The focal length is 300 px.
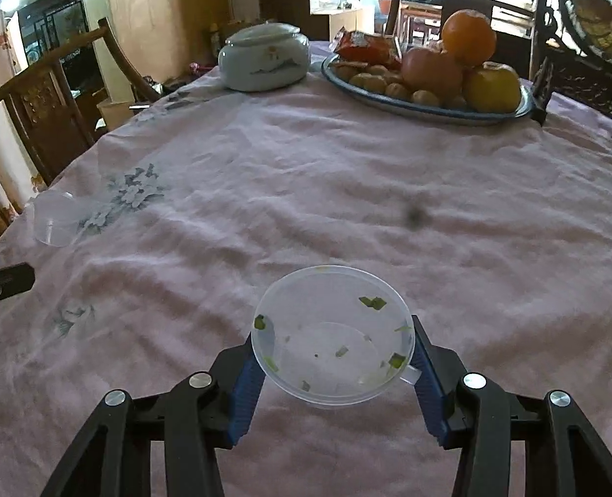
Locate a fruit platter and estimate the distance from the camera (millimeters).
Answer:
[436,113], 274 millimeters

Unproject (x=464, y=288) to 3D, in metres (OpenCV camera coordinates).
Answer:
(0.092, 0.024, 0.158)

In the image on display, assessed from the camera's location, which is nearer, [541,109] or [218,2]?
[541,109]

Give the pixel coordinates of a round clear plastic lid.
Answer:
[328,305]

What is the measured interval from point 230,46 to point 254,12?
2.074m

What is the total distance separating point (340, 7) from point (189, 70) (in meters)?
1.390

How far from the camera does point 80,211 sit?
237 millimetres

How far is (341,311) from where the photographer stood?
0.331ft

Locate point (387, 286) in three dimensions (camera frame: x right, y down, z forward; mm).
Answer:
(28, 14, 103)

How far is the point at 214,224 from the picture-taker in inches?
8.22

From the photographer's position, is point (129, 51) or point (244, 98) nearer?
point (244, 98)

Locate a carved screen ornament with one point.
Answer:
(609, 30)

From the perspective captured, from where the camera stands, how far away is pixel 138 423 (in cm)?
6.2

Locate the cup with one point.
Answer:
(55, 222)

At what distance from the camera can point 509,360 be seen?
0.411 feet

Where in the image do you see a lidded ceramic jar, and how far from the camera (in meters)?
(264, 57), 0.335 meters

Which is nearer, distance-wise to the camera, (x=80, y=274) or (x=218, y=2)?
(x=80, y=274)

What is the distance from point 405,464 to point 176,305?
0.149 m

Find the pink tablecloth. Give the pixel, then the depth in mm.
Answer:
[387, 187], 220 mm

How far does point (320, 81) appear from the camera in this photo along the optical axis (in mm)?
378

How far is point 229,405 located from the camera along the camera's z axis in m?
0.072

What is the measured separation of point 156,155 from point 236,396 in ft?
0.961

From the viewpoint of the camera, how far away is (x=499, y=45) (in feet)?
2.320
